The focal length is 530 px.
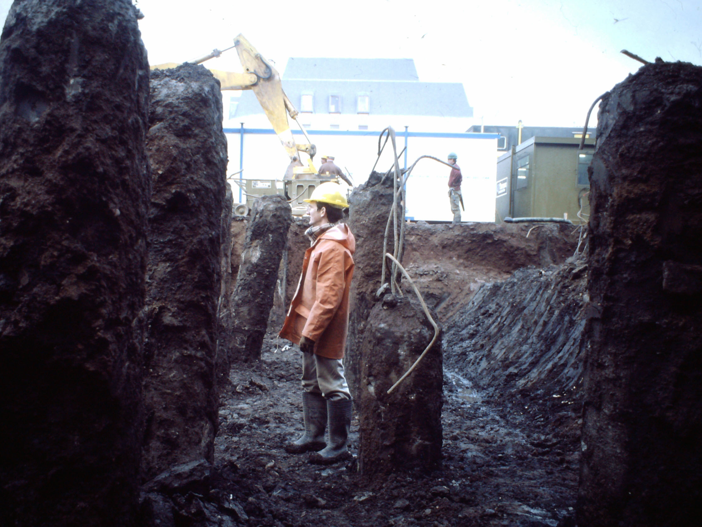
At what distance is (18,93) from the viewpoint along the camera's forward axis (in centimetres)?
172

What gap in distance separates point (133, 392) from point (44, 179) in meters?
0.80

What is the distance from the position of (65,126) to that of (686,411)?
7.87 ft

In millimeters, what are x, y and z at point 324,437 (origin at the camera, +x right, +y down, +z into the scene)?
(-208, 1360, 4187)

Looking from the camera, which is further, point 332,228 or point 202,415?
point 332,228

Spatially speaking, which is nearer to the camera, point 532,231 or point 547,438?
point 547,438

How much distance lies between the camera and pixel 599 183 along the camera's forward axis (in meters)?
2.28

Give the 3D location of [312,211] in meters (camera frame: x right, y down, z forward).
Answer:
(-0.29, -0.40, 4.04)

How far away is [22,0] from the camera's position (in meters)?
1.75

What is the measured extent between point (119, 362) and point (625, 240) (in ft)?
6.43

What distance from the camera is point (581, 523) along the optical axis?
2.32m

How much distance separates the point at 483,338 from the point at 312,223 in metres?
4.61

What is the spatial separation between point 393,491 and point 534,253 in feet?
38.7

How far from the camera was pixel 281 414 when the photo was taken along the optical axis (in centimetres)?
508

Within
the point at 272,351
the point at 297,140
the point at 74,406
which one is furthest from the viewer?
the point at 297,140

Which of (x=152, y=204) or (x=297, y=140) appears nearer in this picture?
(x=152, y=204)

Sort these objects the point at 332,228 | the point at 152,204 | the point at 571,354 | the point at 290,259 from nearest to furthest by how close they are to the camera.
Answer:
1. the point at 152,204
2. the point at 332,228
3. the point at 571,354
4. the point at 290,259

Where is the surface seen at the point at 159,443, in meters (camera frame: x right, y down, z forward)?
(-1.05, 0.98, 2.91)

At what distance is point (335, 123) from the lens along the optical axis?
69.3ft

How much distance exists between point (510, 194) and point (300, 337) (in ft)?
44.1

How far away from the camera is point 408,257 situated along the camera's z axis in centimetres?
1347

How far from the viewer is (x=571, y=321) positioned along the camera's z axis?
5809 millimetres

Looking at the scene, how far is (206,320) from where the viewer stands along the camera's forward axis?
10.1ft
